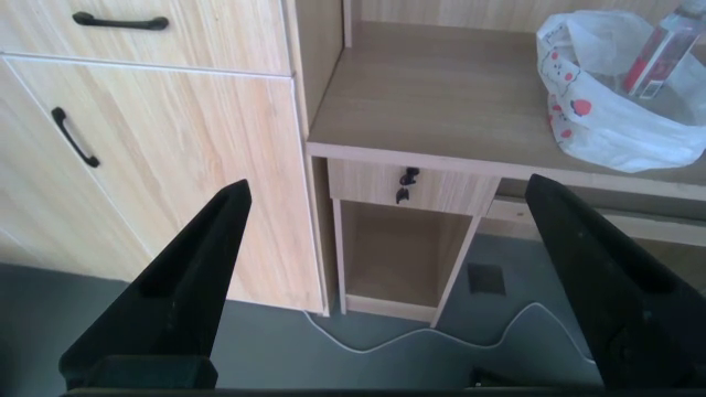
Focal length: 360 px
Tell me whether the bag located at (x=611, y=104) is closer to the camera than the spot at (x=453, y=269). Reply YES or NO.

YES

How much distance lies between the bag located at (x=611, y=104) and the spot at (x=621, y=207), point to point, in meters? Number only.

0.220

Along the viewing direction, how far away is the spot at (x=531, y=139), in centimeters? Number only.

59.2

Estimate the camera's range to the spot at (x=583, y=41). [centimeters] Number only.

64.5

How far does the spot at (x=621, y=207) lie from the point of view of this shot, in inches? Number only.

24.8

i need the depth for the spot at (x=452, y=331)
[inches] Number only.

42.4

